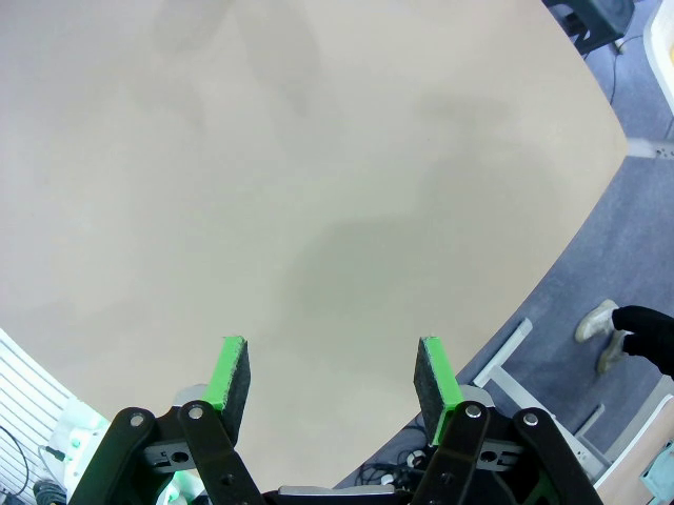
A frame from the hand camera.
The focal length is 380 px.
Relative to the camera, the surface at (144, 476) sits at a depth of 8 centimetres.
The distance of the surface at (516, 398) from the surface at (368, 406) is about 113 centimetres.
Going straight from the surface at (97, 375) to the surface at (144, 476) covers 27 centimetres.
In camera coordinates, the surface at (455, 215) has a depth of 32 centimetres.
Of the surface at (284, 256) and the surface at (368, 406), the one sitting further away is the surface at (368, 406).
The distance between the camera and the surface at (516, 398) comes out to 122 centimetres.
